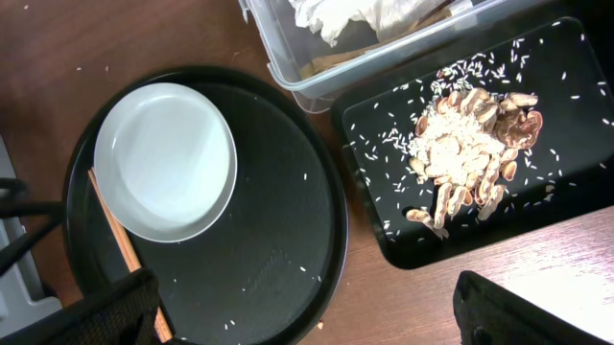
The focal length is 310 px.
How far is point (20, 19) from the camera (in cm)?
42.8
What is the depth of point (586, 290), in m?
0.308
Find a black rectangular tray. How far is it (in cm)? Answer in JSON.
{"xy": [563, 29], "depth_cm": 30.5}
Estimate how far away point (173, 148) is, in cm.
37.9
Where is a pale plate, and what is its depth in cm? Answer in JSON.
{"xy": [165, 152], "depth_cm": 38.2}
